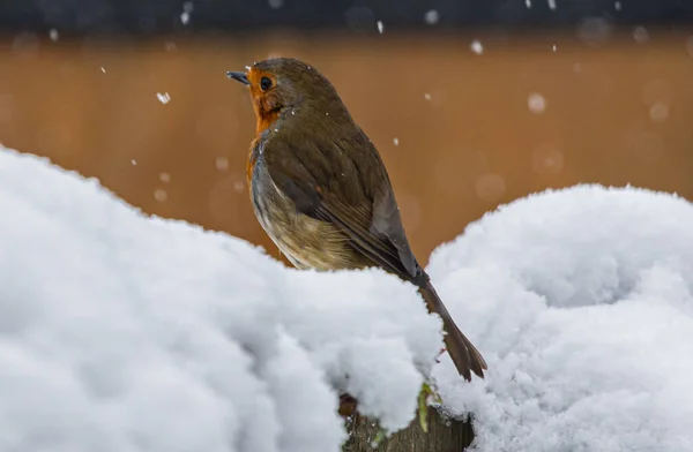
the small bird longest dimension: 5.0 inches
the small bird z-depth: 19.4 inches
